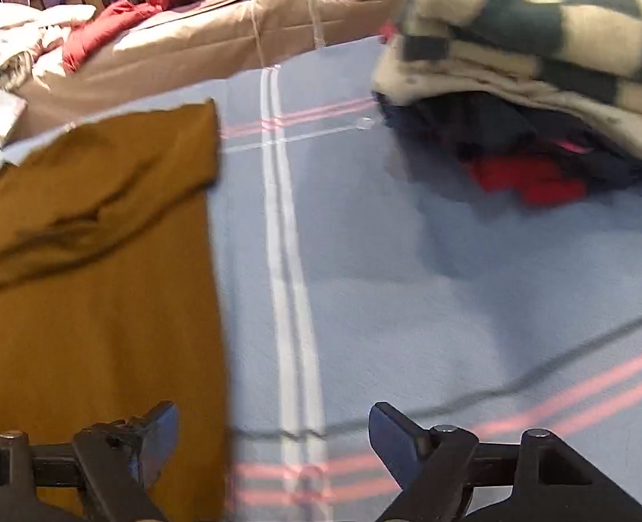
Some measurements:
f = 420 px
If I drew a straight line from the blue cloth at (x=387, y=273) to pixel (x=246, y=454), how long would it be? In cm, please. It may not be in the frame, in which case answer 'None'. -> ~13.0 centimetres
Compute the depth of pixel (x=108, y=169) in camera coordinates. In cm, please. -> Pixel (x=108, y=169) sits about 38.0 centimetres away.
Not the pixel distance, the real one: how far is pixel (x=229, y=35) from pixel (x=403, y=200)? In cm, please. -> approx 92.0 centimetres
